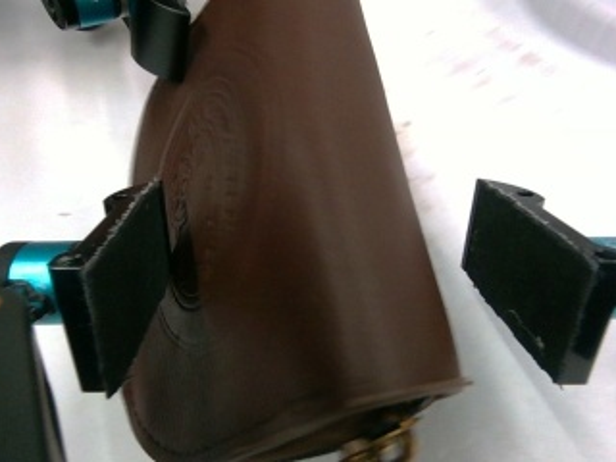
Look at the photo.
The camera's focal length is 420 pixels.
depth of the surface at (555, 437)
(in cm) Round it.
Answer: ~10 cm
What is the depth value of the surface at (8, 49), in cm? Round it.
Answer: ~23 cm
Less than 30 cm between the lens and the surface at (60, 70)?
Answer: yes
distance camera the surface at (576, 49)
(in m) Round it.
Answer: ~0.16 m
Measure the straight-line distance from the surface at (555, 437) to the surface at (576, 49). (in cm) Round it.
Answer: ~14 cm
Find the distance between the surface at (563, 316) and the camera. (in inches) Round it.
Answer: ~3 in
